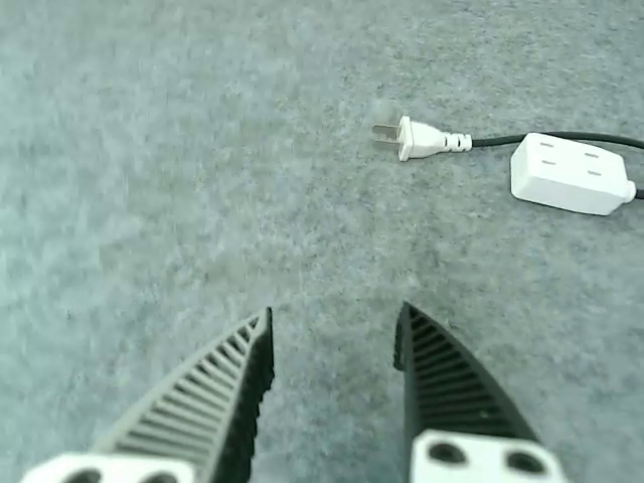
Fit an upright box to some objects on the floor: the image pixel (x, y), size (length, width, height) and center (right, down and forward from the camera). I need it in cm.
- white power plug: [548, 170], [5.3, 2.8, 2.3], [11.9, -3.0, 22.1] cm

